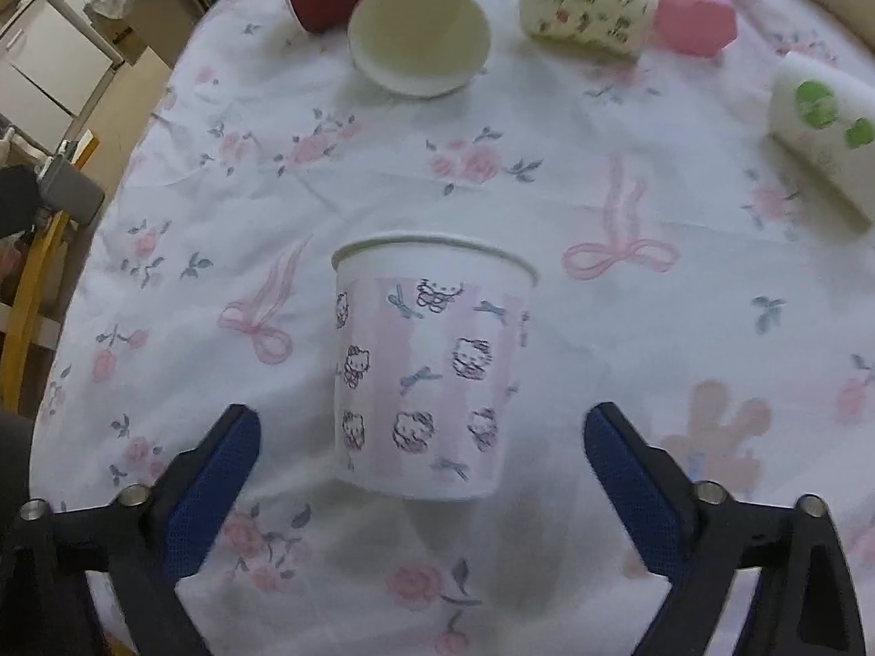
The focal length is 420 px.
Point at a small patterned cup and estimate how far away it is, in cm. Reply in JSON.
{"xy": [432, 310], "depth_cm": 10.8}
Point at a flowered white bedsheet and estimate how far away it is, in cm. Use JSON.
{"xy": [515, 600], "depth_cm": 11.6}
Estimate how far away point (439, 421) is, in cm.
10.5
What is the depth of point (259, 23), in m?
0.297
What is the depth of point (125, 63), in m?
1.767
